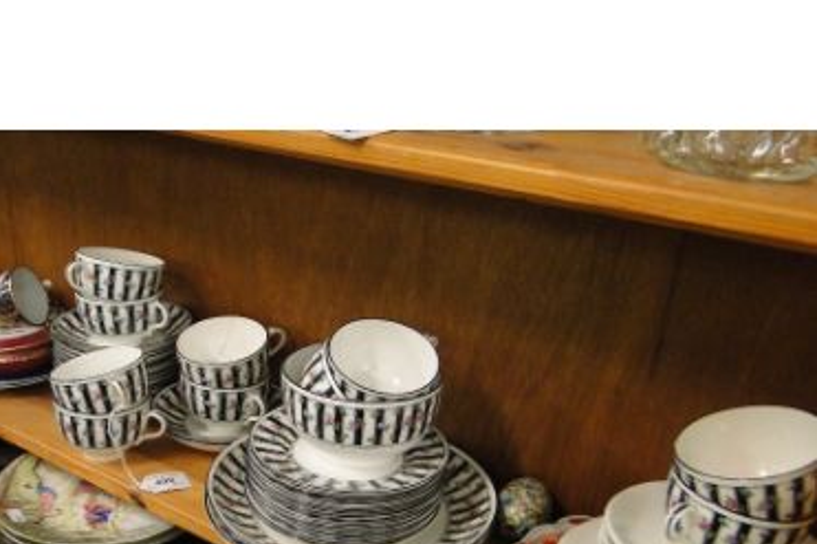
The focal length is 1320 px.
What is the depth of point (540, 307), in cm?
107.5
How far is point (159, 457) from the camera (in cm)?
120.8
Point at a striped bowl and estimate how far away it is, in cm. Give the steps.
Pixel: (355, 415)
Edge pixels: (285, 397), (430, 430)
Apparent span = √((430 - 285)² + (430 - 397)²) = 149 px
Physical span ≈ 11.3 cm
Distance from the camera = focal length · physical span / apparent span = 1320 · 11.3 / 149 = 100.1 cm
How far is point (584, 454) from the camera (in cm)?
110.0
